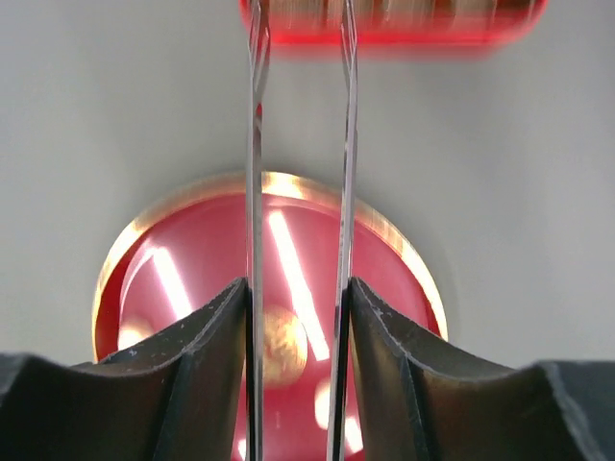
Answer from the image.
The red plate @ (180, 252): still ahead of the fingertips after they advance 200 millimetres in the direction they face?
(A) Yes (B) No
(B)
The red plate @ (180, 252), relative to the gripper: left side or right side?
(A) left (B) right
(A)
